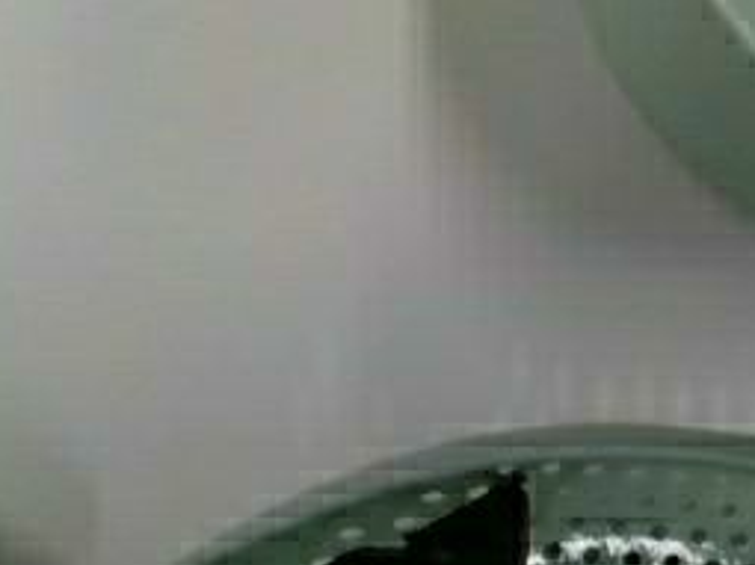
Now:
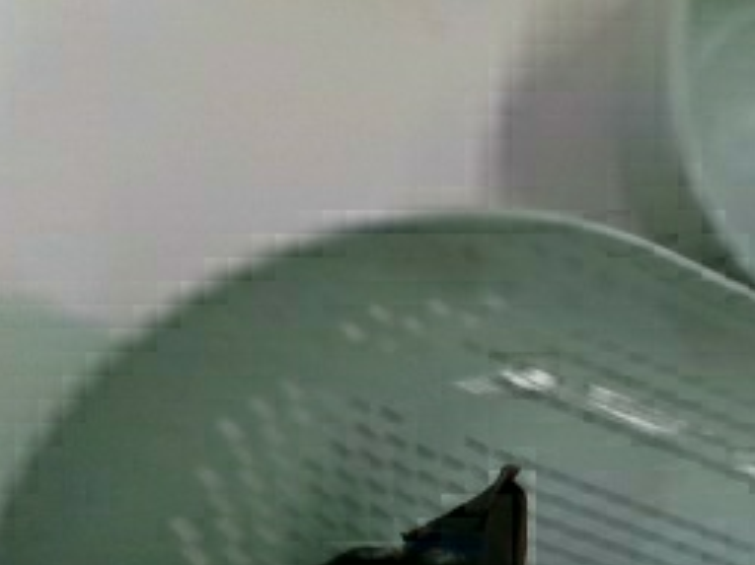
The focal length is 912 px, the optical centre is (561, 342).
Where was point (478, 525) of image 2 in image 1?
on the gripper
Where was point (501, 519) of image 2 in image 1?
on the gripper
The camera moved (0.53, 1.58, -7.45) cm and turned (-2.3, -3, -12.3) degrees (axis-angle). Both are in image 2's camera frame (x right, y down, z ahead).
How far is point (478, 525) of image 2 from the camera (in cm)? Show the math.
Same point in image 1: it moves with the camera, so can't triangulate
Estimated depth ~ 13.0 cm
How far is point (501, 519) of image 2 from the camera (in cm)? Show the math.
Same point in image 1: it moves with the camera, so can't triangulate
Estimated depth ~ 13.9 cm
